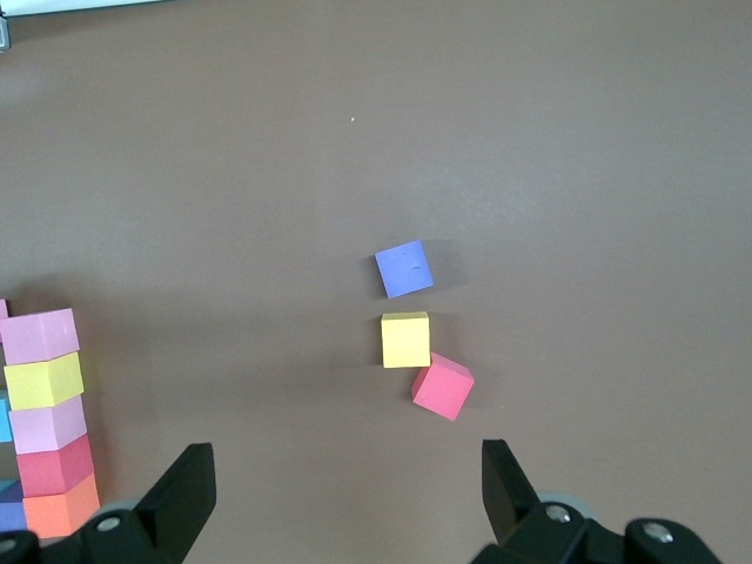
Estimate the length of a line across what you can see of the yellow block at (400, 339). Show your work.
Real size ≈ 5.9 cm
Edge pixels: (382, 341), (429, 338)
Apparent size = √((429 − 382)² + (341 − 338)²) = 47 px
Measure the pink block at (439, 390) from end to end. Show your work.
Real size ≈ 7.0 cm
Edge pixels: (431, 410), (453, 361)
Apparent size = √((453 − 431)² + (410 − 361)²) = 54 px
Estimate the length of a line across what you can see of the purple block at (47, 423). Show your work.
Real size ≈ 5.8 cm
Edge pixels: (44, 407), (54, 449)
Apparent size = √((54 − 44)² + (449 − 407)²) = 43 px
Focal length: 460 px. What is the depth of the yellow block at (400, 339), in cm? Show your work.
Distance = focal length × real size ÷ apparent size = 460 × 5.9 ÷ 47 = 57.7 cm
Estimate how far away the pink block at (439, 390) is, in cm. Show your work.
Distance = focal length × real size ÷ apparent size = 460 × 7.0 ÷ 54 = 59.6 cm
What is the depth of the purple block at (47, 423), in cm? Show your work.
Distance = focal length × real size ÷ apparent size = 460 × 5.8 ÷ 43 = 62.0 cm
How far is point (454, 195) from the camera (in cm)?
61.2
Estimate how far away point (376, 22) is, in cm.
59.6
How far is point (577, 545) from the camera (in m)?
0.10
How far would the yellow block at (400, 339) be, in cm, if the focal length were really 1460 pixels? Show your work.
Distance = focal length × real size ÷ apparent size = 1460 × 5.9 ÷ 47 = 183.3 cm
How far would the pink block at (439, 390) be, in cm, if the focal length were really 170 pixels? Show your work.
Distance = focal length × real size ÷ apparent size = 170 × 7.0 ÷ 54 = 22.0 cm
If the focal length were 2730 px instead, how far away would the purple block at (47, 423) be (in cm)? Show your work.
Distance = focal length × real size ÷ apparent size = 2730 × 5.8 ÷ 43 = 368.2 cm
